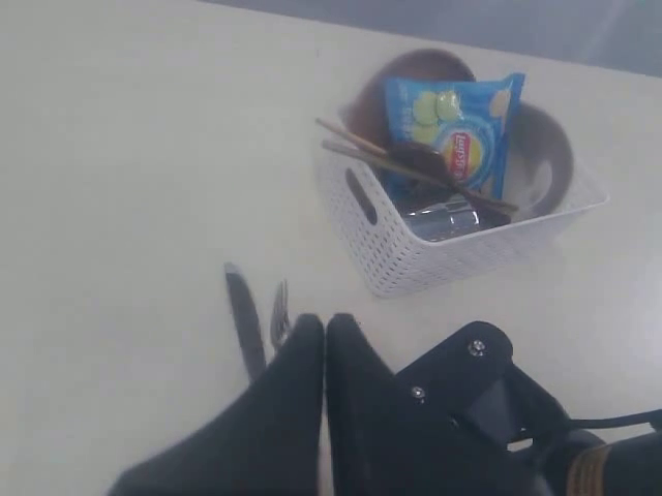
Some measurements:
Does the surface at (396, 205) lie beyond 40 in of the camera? no
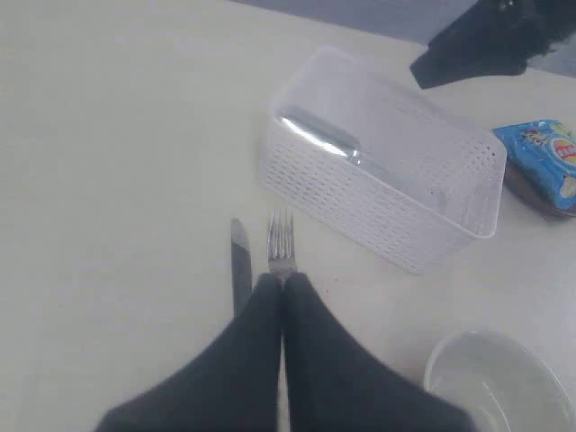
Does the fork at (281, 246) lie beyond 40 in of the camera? no
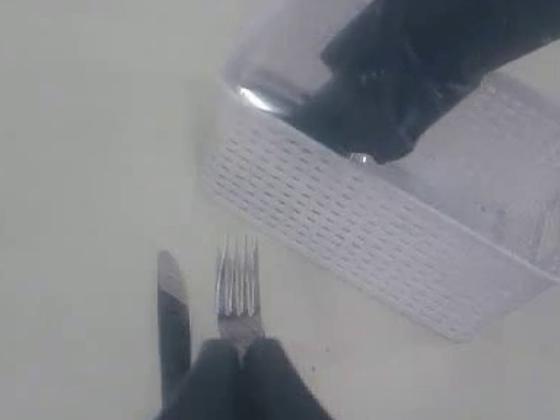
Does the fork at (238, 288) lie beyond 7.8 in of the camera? yes
